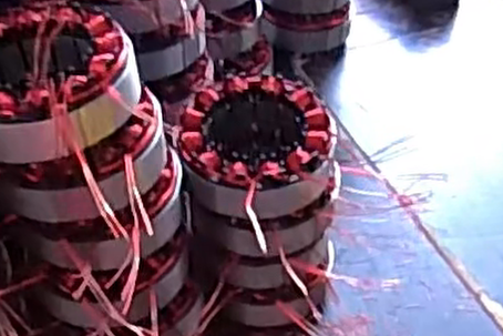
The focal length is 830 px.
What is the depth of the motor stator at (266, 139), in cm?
46.4
